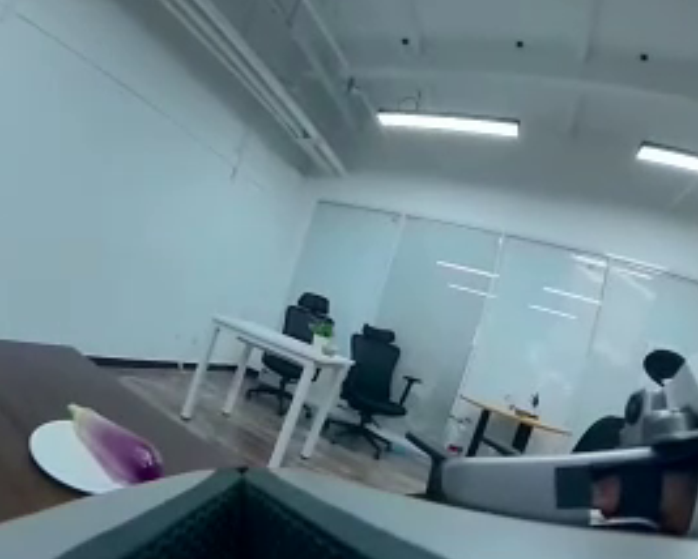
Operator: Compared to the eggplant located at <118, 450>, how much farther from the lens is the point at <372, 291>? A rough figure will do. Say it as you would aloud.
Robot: Fourteen feet
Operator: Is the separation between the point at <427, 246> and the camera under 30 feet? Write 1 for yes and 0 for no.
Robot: 1
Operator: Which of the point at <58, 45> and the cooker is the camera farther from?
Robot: No cooker in view
